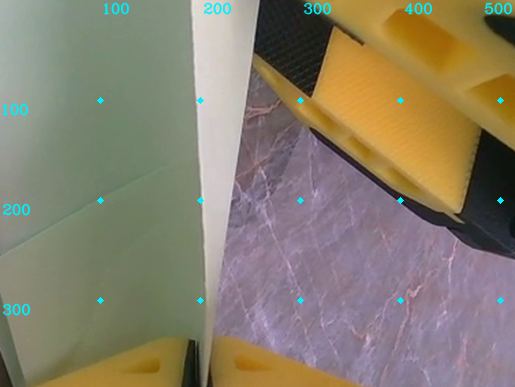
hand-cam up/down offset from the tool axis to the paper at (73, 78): up 0.050 m
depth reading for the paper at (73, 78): 0.075 m
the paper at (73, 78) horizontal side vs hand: left
